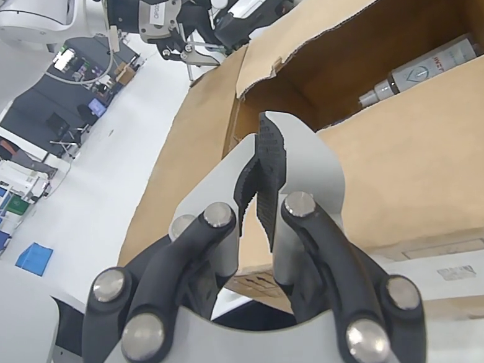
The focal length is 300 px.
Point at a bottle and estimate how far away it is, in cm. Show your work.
Position in the image: (459, 51)
Endpoints: (359, 101), (473, 44)
Size in pixels = sqrt((473 - 359)^2 + (101 - 44)^2) = 127 px
True size ≈ 13.4 cm
Distance = focal length * true size / size in pixels = 300 * 13.4 / 127 = 31.7 cm
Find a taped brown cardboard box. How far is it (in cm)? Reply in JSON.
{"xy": [478, 157], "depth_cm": 13.2}
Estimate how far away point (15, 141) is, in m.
4.338
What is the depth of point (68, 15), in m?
0.358
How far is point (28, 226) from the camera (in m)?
3.800
